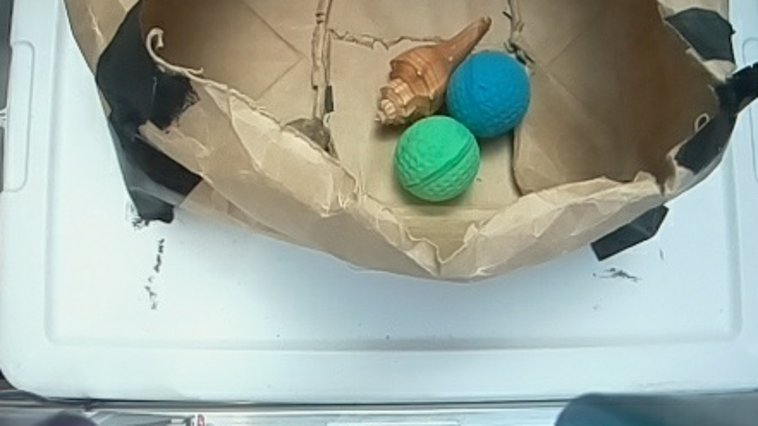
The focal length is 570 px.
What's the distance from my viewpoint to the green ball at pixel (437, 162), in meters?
0.256 meters

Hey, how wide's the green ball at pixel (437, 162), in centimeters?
3.8 centimeters

